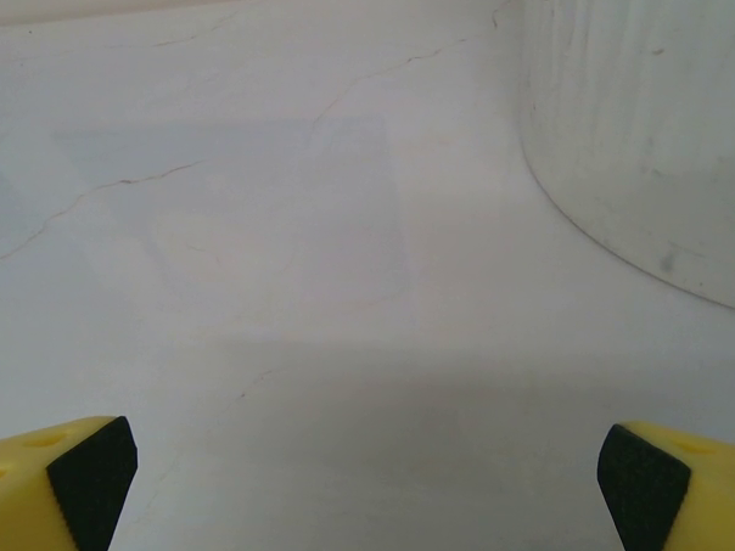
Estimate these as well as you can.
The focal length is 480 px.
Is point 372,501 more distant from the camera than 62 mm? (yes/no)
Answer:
yes
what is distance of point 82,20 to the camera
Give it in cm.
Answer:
43.4 cm
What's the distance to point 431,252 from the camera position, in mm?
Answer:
203 mm
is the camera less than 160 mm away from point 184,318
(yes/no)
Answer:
no
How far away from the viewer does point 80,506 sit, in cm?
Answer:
7.8 cm
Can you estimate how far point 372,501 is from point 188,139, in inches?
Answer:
9.2 in
